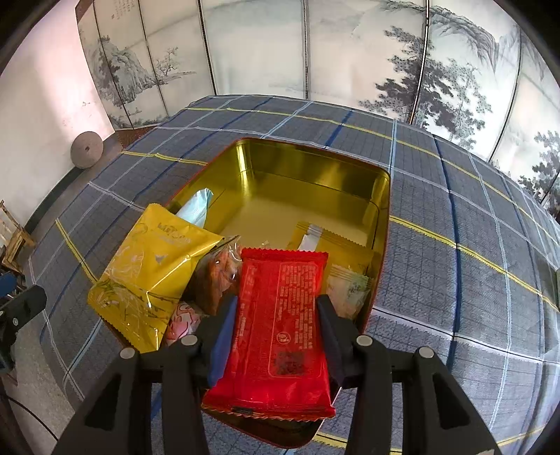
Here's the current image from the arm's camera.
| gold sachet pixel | (333, 242) |
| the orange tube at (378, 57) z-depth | not in view |
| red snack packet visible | yes |
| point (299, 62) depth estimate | 27.6 in |
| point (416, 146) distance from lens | 12.4 in |
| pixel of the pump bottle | not in view |
